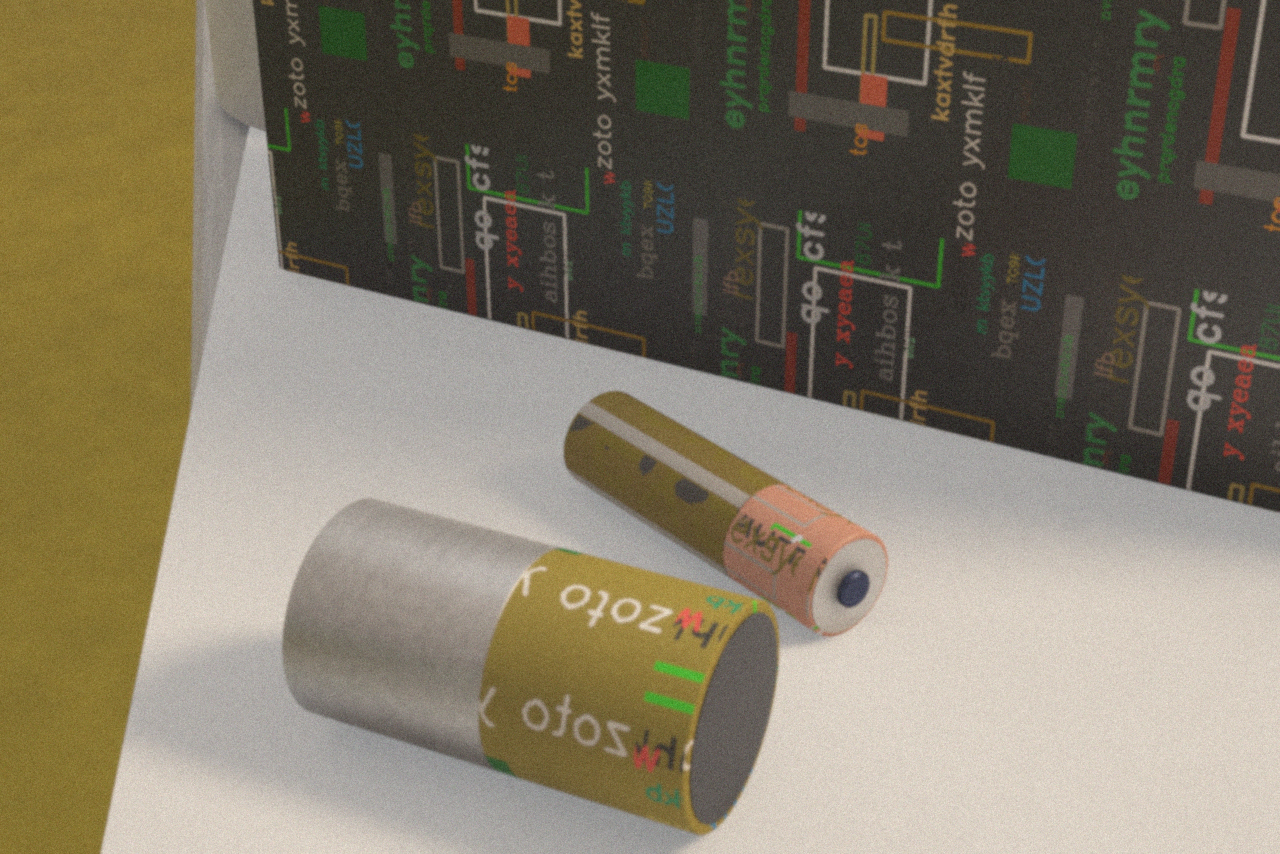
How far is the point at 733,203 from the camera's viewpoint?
291 mm

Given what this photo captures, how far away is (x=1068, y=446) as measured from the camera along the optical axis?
28.0cm

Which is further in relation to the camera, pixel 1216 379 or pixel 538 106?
pixel 538 106

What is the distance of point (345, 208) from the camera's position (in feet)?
1.079

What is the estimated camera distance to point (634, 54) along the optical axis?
28.8 cm

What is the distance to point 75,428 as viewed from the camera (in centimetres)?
172.7

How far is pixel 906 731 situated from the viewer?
0.227 metres

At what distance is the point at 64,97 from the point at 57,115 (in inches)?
2.76

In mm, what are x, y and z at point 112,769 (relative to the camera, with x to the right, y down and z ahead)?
(-356, 231, 1305)

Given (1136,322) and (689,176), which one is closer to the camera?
(1136,322)

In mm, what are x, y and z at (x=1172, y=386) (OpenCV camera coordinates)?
(74, -6, 268)

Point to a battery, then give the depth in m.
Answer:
[534, 661], 0.203 m

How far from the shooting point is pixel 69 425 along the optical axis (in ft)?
5.682

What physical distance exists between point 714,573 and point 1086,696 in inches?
2.03

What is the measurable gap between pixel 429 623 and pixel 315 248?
143 mm

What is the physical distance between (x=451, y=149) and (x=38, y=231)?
1.926m

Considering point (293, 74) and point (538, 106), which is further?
point (293, 74)

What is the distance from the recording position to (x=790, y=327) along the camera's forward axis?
29.5cm
